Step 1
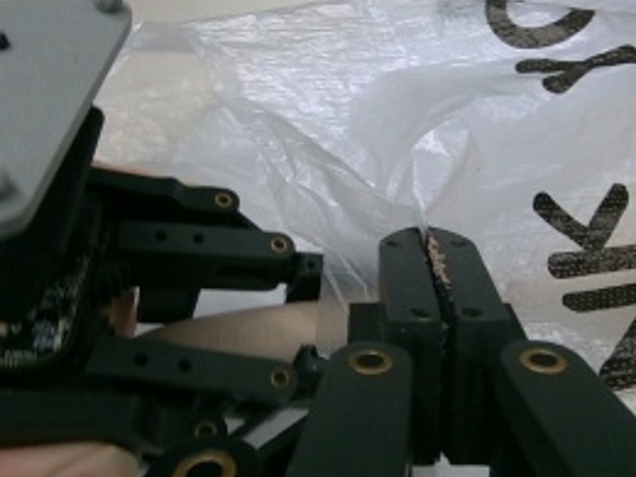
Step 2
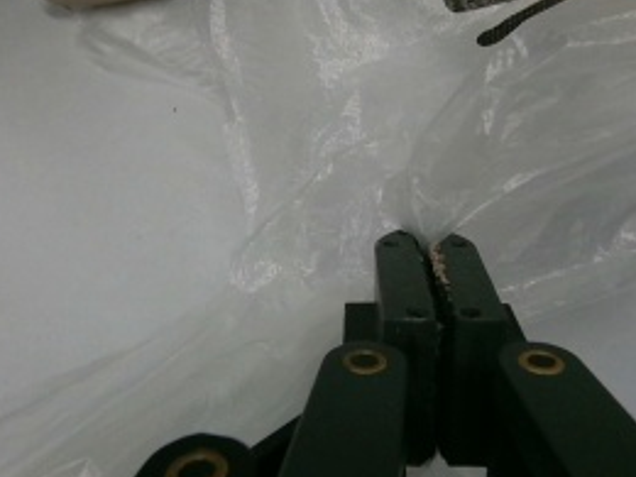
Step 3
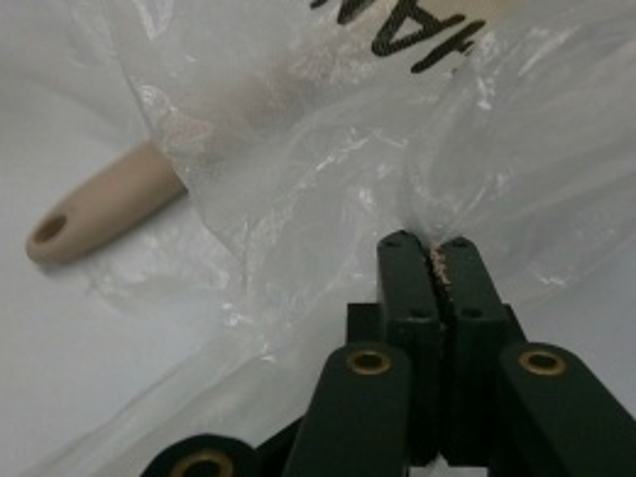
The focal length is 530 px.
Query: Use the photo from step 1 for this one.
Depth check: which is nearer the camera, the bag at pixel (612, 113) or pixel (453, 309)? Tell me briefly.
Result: Looks like pixel (453, 309).
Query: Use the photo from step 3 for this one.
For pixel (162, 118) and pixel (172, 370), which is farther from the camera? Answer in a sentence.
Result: My answer is pixel (162, 118).
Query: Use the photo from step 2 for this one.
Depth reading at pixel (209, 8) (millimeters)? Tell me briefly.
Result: Roughly 179 mm from the viewpoint.
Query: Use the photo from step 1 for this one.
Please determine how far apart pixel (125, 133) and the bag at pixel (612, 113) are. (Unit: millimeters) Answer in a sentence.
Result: The distance is about 223 mm.
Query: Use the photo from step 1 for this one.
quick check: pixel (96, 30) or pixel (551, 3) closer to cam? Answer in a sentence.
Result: Pixel (96, 30) is nearer.
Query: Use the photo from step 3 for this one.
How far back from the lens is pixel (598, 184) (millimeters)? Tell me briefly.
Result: Close to 156 mm.
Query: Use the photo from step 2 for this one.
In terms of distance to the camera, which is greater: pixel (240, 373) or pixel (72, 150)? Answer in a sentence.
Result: Pixel (72, 150), it's more distant.
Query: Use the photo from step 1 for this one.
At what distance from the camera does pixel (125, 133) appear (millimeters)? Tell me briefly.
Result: Estimated at 251 mm.
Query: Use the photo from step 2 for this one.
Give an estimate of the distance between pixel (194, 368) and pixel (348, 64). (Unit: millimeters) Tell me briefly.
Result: Roughly 102 mm in a straight line.
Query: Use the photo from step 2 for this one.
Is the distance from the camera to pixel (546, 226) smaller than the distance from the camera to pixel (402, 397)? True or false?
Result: False.
